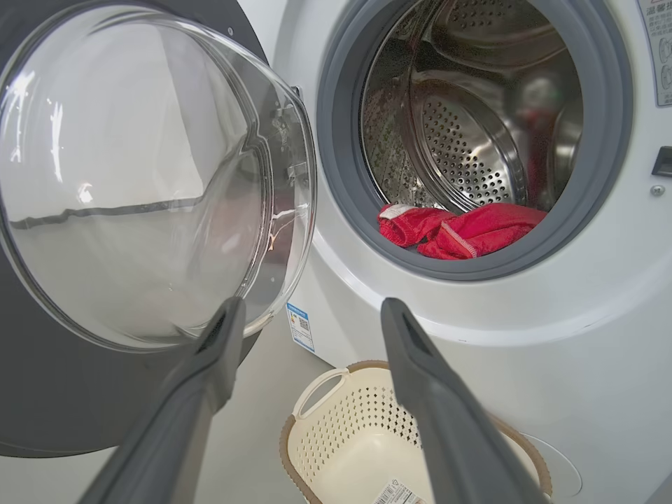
Measured from the camera, the point at column 304, row 442 is 47.6 centimetres away.
The camera sees the point at column 643, row 225 at a depth of 29.2 centimetres.
Of the point at column 491, row 26 and the point at column 600, row 80, the one with the larger depth is the point at column 491, row 26.
From the look of it, the point at column 641, row 386 is 32.7 centimetres from the camera.
The distance of the point at column 340, row 346 from the point at column 304, row 442 is about 19.5 centimetres.
A straight line from the point at column 372, row 271 to the point at column 600, row 80 would be 33.2 centimetres long.
